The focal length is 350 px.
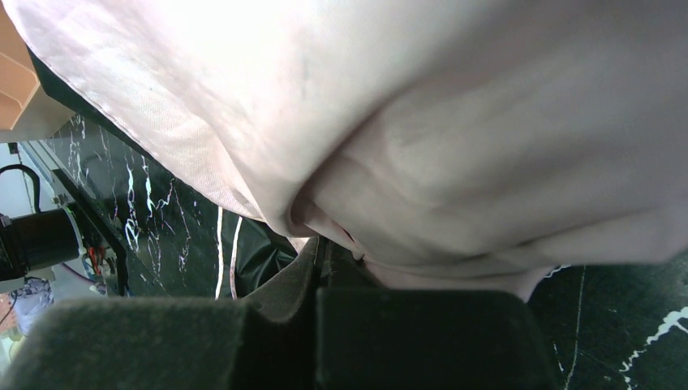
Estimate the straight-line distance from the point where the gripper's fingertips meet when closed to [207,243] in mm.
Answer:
118

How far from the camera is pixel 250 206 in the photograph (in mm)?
160

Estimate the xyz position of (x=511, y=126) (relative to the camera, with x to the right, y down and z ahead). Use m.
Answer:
(0.043, -0.019, 0.090)

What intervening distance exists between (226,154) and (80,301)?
0.412 feet

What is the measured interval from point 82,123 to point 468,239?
38.6cm

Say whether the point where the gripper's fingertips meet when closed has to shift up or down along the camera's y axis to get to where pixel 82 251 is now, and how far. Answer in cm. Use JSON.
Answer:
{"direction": "down", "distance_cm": 4.3}

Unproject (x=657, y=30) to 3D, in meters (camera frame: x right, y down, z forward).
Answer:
(0.066, -0.035, 0.074)

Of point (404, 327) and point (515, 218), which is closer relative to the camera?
point (404, 327)

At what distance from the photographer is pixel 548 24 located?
0.080 metres

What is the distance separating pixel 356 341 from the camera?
31 mm

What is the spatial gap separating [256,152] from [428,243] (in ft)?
0.228

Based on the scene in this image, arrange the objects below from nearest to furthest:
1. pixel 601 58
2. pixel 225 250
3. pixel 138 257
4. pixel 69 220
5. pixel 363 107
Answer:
pixel 601 58, pixel 363 107, pixel 225 250, pixel 138 257, pixel 69 220

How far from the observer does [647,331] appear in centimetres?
9.1

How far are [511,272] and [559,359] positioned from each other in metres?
0.031

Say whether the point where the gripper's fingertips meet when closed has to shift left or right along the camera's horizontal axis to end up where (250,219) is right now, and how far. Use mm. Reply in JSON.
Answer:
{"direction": "left", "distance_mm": 43}

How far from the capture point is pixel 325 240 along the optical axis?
134mm

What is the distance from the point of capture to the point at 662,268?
86mm

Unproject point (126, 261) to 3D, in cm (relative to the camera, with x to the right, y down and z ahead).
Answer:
(-22.7, 6.5, 36.2)

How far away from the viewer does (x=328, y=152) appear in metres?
0.119

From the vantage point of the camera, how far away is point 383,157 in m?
0.111

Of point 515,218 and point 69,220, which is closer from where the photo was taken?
point 515,218

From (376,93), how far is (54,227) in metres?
0.433

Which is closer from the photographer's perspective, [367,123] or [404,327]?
[404,327]

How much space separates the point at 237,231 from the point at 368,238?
0.107 m

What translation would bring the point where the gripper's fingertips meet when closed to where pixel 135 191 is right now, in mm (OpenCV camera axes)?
(-168, -24, 144)

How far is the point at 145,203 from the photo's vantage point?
286 mm

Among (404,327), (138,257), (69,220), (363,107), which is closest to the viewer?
(404,327)
